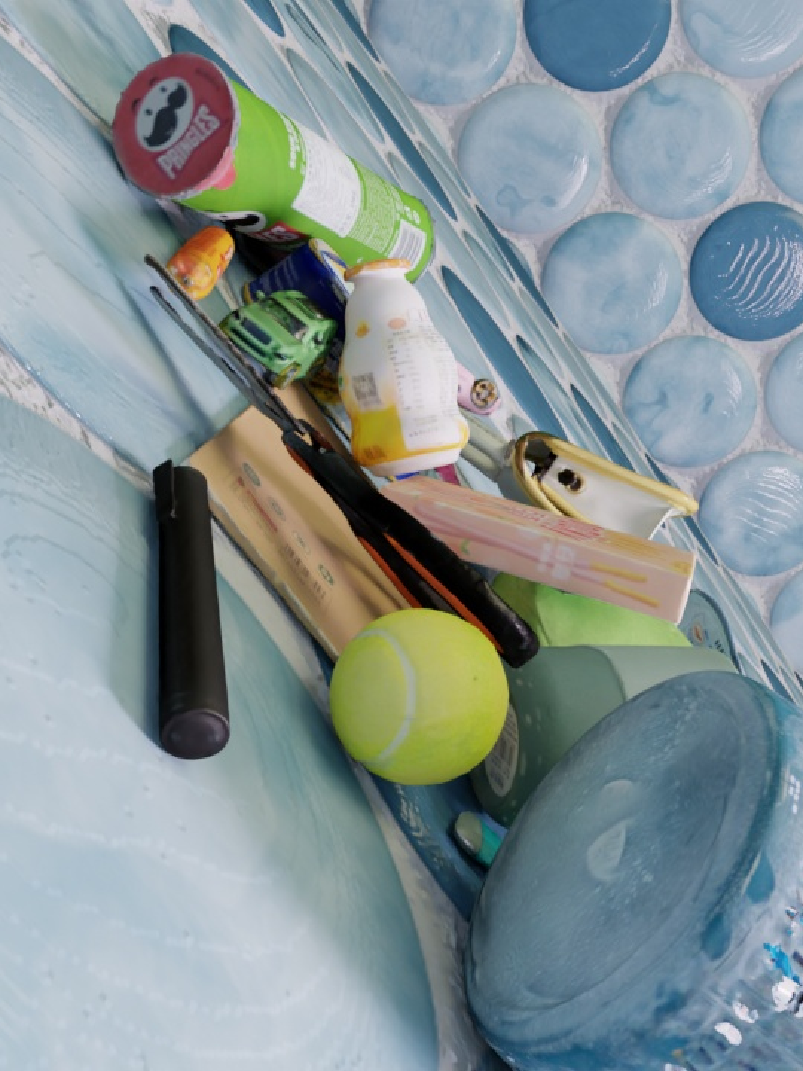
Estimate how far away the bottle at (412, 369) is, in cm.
70.4
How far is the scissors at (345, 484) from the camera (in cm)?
55.9
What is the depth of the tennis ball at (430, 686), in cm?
50.3
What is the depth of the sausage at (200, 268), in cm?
64.2
